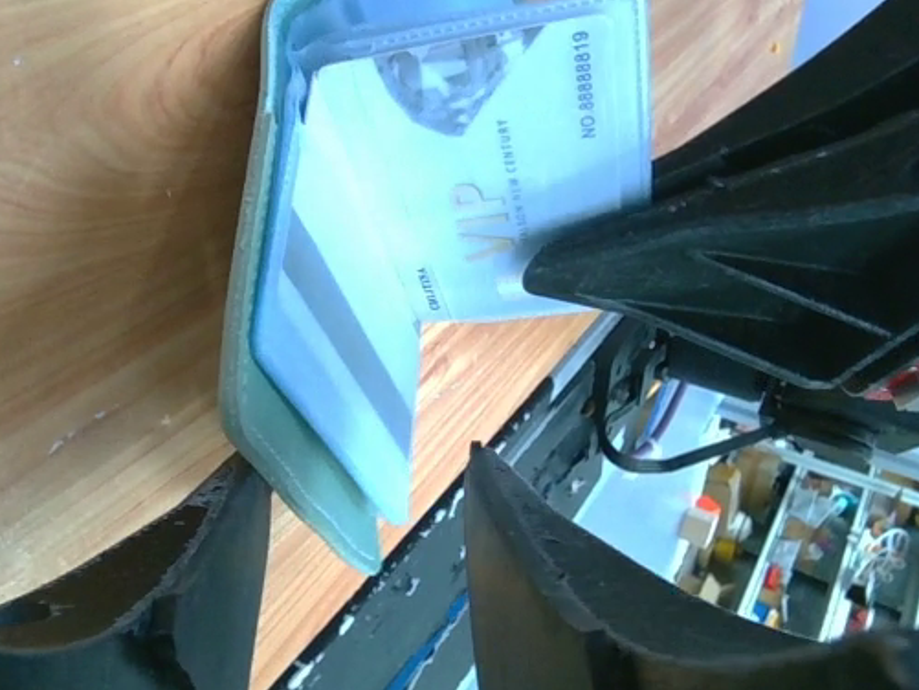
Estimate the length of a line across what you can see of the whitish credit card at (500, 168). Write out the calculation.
True size ≈ 5.7 cm
Edges: (372, 193), (650, 140)
Size in pixels = sqrt((650 - 372)^2 + (193 - 140)^2) = 283 px
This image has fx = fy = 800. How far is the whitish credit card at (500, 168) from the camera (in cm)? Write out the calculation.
Distance from the camera = focal length * true size / size in pixels = 800 * 5.7 / 283 = 16.1 cm
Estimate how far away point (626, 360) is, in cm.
41.9
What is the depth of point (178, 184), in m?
0.146
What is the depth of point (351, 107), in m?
0.151
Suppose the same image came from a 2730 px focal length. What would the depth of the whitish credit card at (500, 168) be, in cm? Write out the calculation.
Distance from the camera = focal length * true size / size in pixels = 2730 * 5.7 / 283 = 55.0 cm
